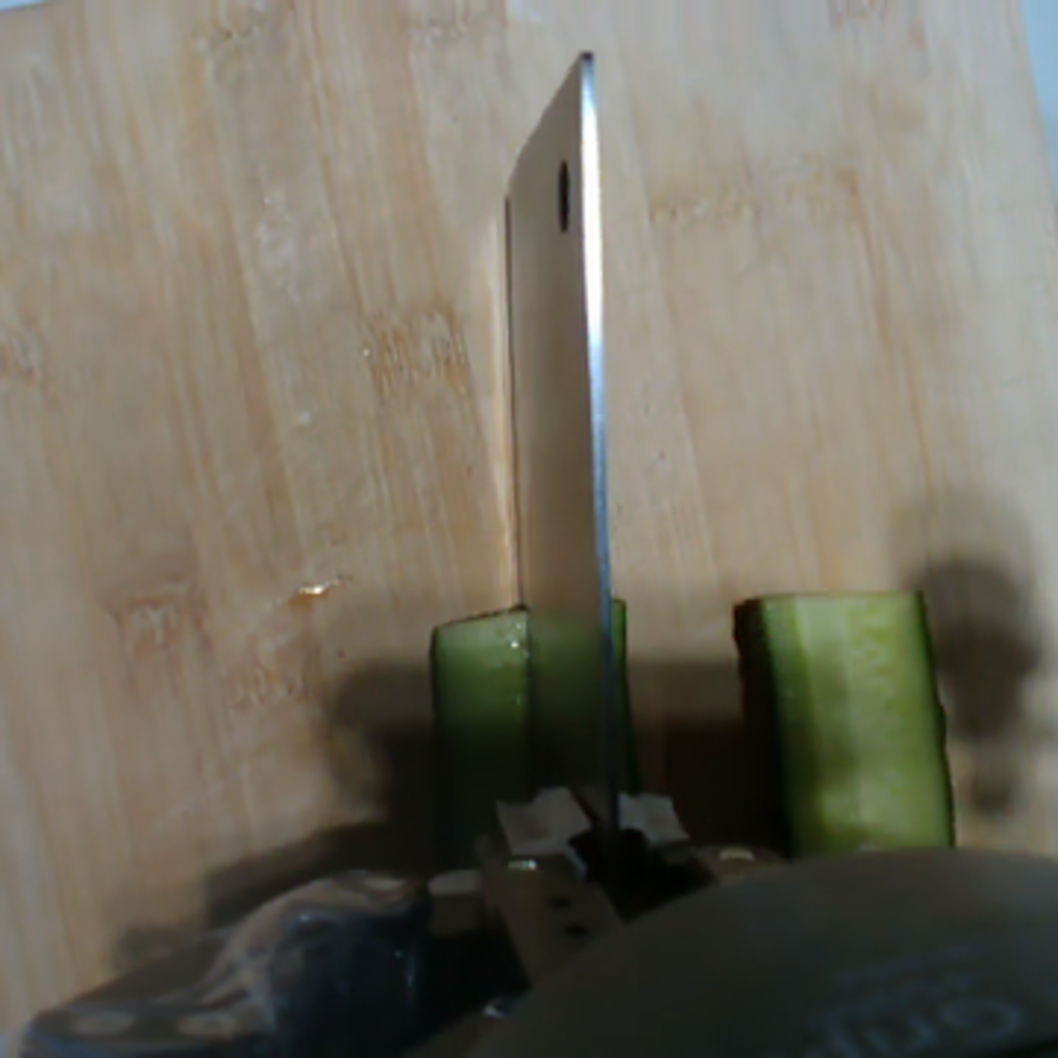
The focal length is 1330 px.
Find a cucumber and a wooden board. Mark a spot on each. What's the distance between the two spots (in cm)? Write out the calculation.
Cucumber: at (839, 656), depth: about 24.2 cm
Wooden board: at (166, 192), depth: about 25.8 cm
Offset across the image: about 15.3 cm
Depth offset = 25.8 - 24.2 = 1.6 cm
Total distance = sqrt(offset across the image^2 + depth offset^2) = sqrt(15.3^2 + 1.6^2) = 15.4 cm
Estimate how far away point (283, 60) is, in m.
0.258
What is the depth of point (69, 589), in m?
0.261
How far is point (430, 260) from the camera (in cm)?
25.9
